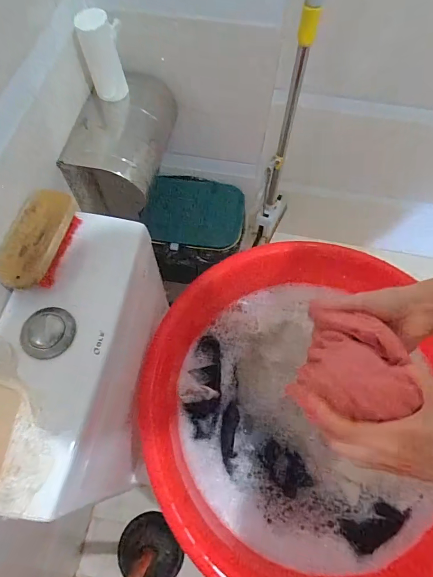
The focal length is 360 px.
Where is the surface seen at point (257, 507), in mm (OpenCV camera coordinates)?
(61, 322, 535)

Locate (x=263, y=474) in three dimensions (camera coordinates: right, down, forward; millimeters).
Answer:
(72, 284, 555)

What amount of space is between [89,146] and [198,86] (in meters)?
0.218

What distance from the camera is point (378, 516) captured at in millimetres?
531

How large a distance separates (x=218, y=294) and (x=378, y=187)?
72.7 cm

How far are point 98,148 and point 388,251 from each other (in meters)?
1.199

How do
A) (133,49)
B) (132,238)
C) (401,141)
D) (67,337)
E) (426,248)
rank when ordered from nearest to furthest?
(67,337) < (132,238) < (133,49) < (401,141) < (426,248)

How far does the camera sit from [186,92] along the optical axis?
0.592 metres

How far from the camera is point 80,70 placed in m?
0.496

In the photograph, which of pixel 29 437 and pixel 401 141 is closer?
pixel 29 437

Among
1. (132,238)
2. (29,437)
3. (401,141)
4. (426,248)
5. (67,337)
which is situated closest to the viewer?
(29,437)

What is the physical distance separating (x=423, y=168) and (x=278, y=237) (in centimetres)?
50.3

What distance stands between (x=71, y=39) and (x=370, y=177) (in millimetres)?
875

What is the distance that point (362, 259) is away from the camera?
0.625 m

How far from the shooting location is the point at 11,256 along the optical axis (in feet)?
1.335

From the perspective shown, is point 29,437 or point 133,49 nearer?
point 29,437

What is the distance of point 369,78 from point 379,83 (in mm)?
34

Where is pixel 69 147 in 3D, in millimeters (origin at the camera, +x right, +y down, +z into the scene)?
(-197, -189, 476)

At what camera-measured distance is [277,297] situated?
26.28 inches

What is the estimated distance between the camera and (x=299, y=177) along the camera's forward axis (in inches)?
41.76

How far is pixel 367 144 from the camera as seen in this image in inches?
37.18

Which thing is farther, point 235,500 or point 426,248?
point 426,248

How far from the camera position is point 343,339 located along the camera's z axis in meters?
0.341
